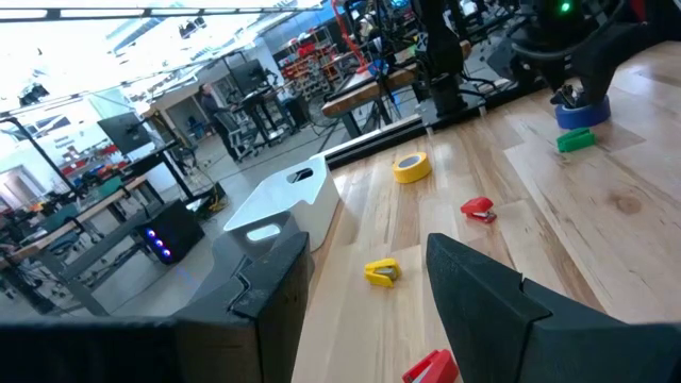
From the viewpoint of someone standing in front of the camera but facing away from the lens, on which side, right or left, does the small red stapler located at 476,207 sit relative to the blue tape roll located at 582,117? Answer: Left.
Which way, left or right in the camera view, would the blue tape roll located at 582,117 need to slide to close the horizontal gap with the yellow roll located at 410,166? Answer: Left.
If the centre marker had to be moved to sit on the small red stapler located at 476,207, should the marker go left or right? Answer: Right.
